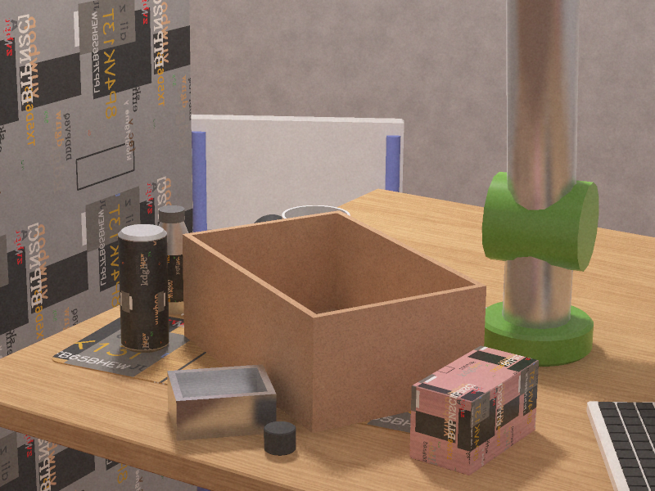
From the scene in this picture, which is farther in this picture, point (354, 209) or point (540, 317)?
point (354, 209)

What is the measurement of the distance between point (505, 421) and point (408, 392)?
126mm

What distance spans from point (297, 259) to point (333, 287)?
0.07 meters

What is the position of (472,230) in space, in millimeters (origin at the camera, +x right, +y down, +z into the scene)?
(198, -21, 2239)

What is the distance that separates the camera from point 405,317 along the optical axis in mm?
1610

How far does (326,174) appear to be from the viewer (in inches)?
125.94

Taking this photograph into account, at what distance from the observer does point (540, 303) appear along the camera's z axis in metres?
1.76

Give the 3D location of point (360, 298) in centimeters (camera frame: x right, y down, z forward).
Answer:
(3.8, 6.0, 186.7)

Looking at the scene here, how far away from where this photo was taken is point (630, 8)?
4.54 m

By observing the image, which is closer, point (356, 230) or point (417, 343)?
point (417, 343)

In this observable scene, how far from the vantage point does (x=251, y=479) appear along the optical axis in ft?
4.94

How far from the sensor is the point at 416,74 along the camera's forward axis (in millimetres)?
4620

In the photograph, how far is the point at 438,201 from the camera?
2.37 metres

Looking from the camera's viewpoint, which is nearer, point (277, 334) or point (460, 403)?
point (460, 403)

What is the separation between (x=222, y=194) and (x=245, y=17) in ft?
4.84

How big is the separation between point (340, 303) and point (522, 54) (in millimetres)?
408

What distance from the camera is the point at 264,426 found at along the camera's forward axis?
1.59 m
